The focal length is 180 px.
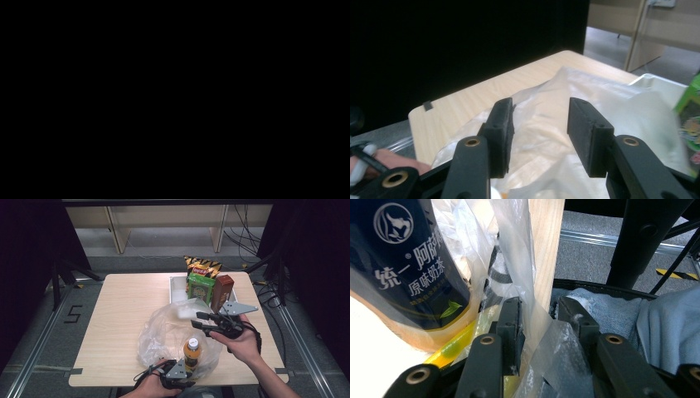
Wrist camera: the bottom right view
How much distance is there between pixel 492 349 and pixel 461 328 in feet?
0.213

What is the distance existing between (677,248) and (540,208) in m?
1.213

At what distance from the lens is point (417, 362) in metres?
0.129

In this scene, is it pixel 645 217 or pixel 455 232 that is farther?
pixel 645 217

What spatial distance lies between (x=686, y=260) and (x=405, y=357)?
136.9 cm

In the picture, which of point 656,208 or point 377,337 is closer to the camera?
point 377,337

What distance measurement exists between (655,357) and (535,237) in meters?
0.166

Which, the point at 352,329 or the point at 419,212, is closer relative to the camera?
the point at 419,212

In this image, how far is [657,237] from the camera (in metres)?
0.286

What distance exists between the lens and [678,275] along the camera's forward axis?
0.955m

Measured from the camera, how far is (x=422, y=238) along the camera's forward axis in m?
0.069

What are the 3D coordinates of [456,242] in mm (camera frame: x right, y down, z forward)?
(-70, -57, 184)

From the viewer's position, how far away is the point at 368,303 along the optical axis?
0.080 m

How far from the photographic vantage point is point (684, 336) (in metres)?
0.158

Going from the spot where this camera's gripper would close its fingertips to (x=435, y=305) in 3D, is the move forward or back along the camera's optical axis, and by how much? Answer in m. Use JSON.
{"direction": "back", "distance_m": 0.019}

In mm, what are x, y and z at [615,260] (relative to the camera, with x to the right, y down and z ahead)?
(178, -76, 353)

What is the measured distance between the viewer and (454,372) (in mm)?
66

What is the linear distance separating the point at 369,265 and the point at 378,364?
103mm

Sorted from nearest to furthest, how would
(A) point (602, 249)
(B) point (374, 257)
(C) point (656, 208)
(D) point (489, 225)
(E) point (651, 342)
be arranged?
(B) point (374, 257), (E) point (651, 342), (D) point (489, 225), (C) point (656, 208), (A) point (602, 249)

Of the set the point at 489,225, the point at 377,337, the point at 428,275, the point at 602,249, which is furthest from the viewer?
the point at 602,249

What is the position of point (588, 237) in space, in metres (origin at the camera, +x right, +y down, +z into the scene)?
(0.379, -0.360, 1.059)

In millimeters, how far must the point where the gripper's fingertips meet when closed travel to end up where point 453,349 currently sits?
61

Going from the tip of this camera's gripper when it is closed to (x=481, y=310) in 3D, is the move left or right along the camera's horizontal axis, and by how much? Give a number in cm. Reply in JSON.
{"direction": "left", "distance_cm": 3.8}

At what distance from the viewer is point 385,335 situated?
0.453ft

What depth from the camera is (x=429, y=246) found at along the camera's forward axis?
7.5cm

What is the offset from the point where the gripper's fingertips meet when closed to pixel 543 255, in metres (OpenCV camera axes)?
(0.010, -0.052, 0.075)

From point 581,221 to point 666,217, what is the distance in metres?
0.957
